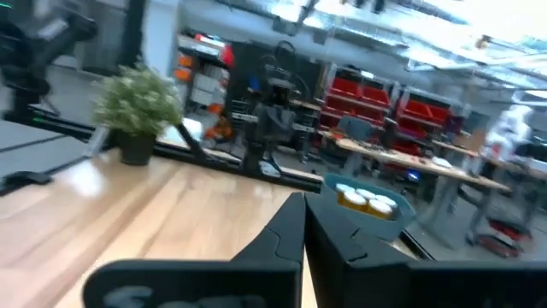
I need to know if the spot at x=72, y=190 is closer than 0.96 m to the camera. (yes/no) yes
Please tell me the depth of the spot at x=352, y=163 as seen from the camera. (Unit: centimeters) 310.3 cm
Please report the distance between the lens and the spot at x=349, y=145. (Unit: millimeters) 2562 mm
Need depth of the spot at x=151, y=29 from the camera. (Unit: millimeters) 3234 mm
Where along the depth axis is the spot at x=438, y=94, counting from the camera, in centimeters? 459.4 cm
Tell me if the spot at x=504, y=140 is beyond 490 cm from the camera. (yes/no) no
